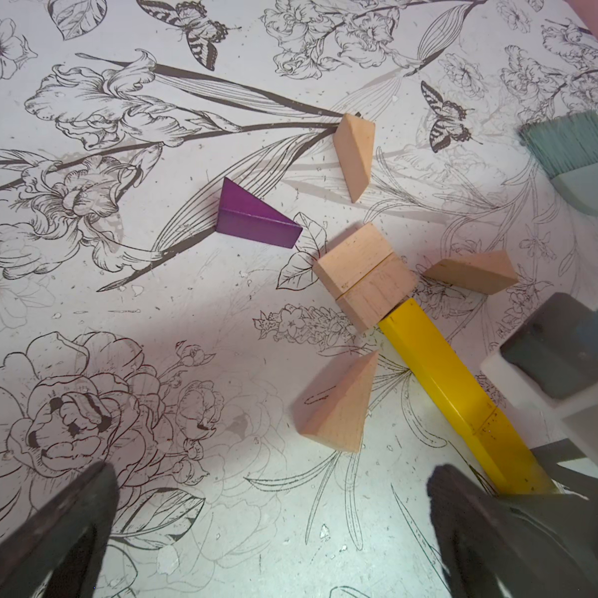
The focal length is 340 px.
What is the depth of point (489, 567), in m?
0.073
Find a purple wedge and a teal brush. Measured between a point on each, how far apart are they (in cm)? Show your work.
Purple wedge: at (252, 218), depth ~ 22.6 cm
Teal brush: at (578, 171), depth ~ 35.8 cm
Gap in the image plane ~ 34.8 cm
Depth gap = 35.8 - 22.6 = 13.2 cm
Straight-line distance = sqrt(gap in the image plane**2 + depth gap**2) = sqrt(34.8**2 + 13.2**2) = 37.2 cm
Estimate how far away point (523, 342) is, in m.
0.155
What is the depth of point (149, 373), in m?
0.205
